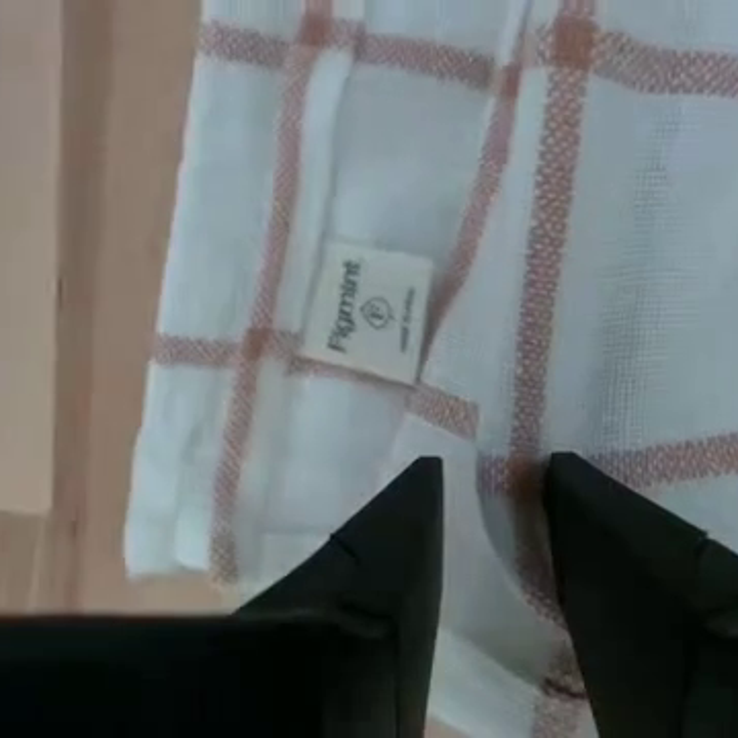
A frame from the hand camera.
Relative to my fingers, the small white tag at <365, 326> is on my left.
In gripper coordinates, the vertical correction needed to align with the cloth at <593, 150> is 5 cm up.
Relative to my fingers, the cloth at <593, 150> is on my right.
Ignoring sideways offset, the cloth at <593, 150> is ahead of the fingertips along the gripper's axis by 2 cm.
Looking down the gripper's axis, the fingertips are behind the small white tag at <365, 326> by 3 cm.
